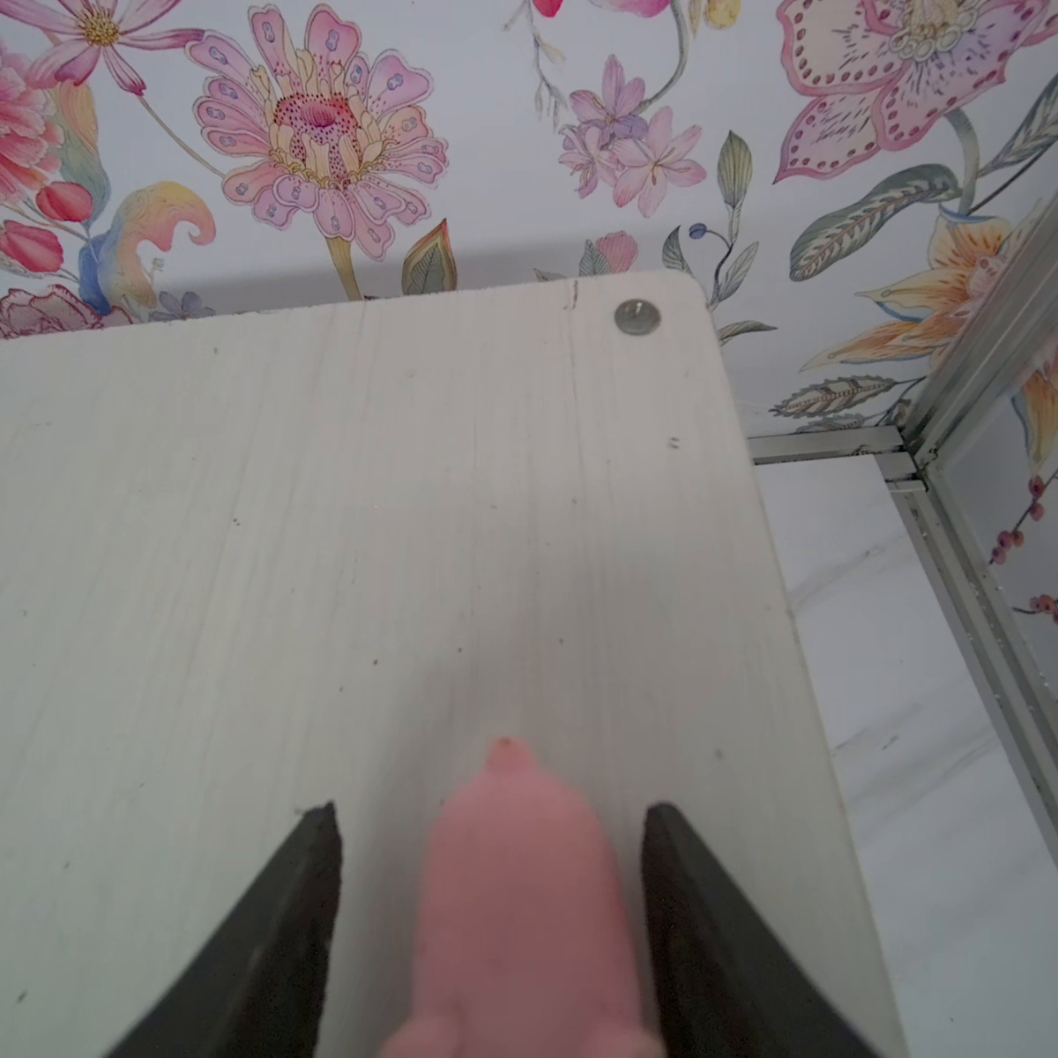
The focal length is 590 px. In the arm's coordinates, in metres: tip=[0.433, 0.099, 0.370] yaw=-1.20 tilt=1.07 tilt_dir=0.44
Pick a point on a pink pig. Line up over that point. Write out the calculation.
Pink pig: at (522, 953)
Going straight down, the gripper lands at: (487, 845)
Gap right in the picture ≈ 0.008 m
Gap up in the picture ≈ -0.014 m
Picture right, in the arm's axes = (cos(yaw), sin(yaw)) = (cos(-1.20), sin(-1.20)) = (0.362, -0.932)
Picture up, in the arm's axes = (-sin(yaw), cos(yaw)) = (0.932, 0.362)
Move = gap right × picture right + gap up × picture up = 0.008 × (0.362, -0.932) + (-0.014) × (0.932, 0.362) = (-0.010, -0.013) m
Goal = tip + move = (0.433, 0.099) + (-0.010, -0.013) = (0.423, 0.086) m
Length of the move = √((-0.010)² + (-0.013)²) = 0.016 m
Lined up before the move (within 0.02 m)? 0.016 < 0.02, so yes
